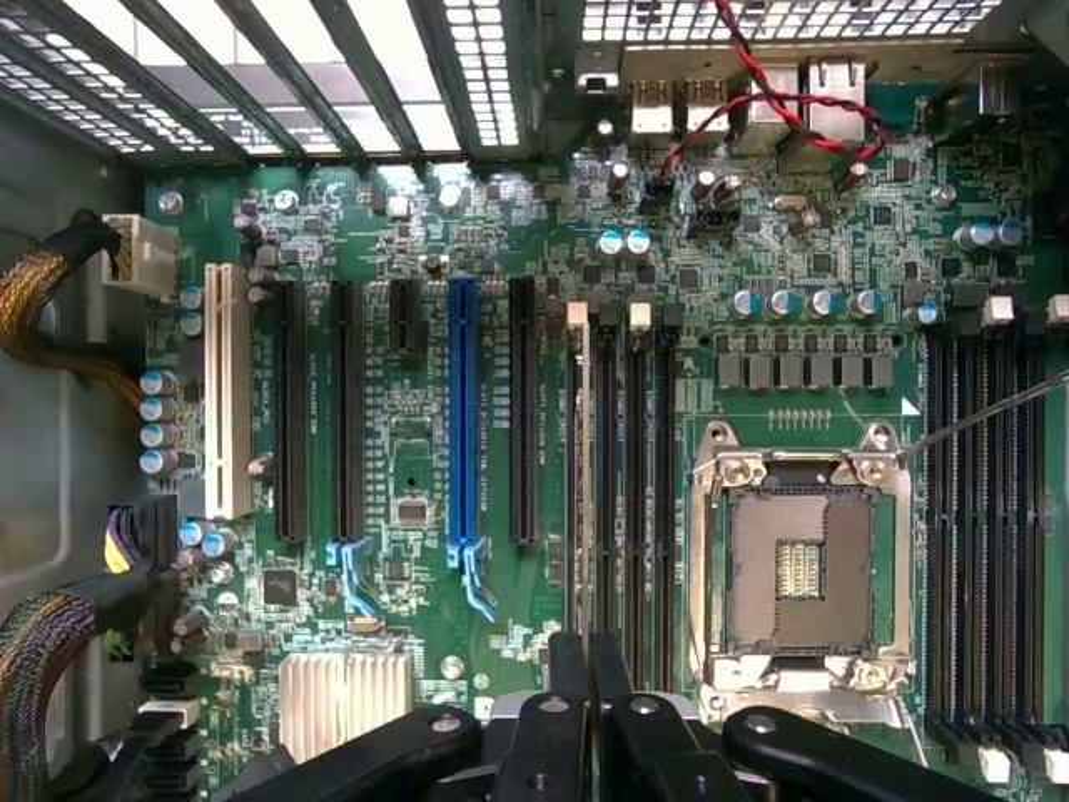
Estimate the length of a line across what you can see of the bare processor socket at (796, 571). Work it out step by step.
Real span ≈ 7.6 cm
Endpoints: (689, 571), (909, 571)
Span in pixels = 909 - 689 = 220 px
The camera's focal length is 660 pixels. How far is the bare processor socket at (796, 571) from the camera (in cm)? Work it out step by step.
Depth = focal length * real span / span in pixels = 660 * 7.6 / 220 = 22.8 cm
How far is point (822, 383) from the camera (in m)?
0.222
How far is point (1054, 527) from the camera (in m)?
0.225
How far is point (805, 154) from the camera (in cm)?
21.1
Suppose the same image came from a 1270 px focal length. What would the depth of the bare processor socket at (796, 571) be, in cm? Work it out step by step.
Depth = focal length * real span / span in pixels = 1270 * 7.6 / 220 = 43.9 cm
